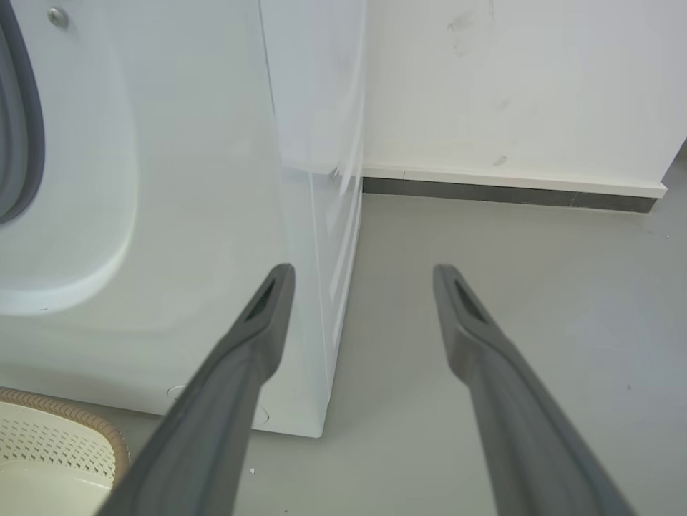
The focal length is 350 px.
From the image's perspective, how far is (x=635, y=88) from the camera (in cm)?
62.9

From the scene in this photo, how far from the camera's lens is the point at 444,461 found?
1.439 feet

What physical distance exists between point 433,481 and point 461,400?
0.381 ft

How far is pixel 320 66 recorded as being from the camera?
253 millimetres

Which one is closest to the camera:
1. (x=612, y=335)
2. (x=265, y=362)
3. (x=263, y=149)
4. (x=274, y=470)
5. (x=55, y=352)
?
(x=265, y=362)

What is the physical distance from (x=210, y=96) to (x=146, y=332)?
9.25 inches

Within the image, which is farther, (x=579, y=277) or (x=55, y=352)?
(x=579, y=277)

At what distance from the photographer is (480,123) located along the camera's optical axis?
2.411 ft

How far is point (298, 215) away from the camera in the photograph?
228 millimetres

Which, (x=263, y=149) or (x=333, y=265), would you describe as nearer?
(x=263, y=149)

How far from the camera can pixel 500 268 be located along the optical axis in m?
0.684

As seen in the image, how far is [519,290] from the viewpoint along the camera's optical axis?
2.110ft

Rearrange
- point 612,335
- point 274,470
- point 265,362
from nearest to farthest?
point 265,362, point 274,470, point 612,335

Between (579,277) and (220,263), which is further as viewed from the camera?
(579,277)

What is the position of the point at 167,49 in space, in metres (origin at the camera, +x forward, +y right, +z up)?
(0.146, -0.074, 0.087)

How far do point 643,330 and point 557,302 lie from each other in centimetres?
14.1

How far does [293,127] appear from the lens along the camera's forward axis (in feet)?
0.641

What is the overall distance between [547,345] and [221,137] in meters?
0.583

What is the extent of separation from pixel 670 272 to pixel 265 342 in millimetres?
883

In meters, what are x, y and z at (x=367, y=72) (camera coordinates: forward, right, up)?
(0.712, 0.049, 0.381)

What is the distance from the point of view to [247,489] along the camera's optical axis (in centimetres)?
42.3

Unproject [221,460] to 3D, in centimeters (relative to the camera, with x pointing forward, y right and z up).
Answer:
(6.3, -2.2, -3.6)

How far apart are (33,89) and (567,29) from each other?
0.767m
